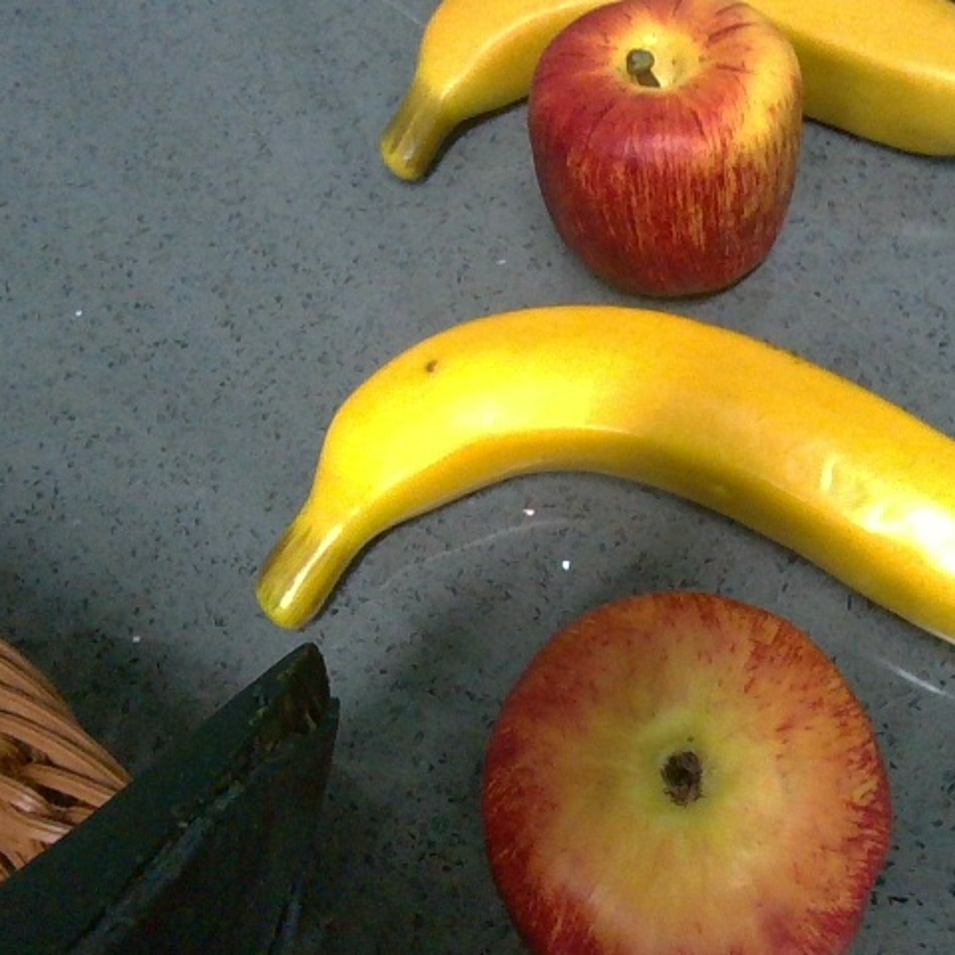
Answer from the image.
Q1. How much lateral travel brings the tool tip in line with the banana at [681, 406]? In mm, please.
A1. Right by 15 millimeters.

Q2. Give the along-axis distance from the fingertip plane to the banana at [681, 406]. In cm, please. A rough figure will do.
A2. About 8 centimeters.

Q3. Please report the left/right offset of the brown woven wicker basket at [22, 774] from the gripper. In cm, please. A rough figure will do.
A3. Left by 10 centimeters.

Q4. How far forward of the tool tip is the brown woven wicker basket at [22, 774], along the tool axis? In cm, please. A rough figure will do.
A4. About 1 centimeter.

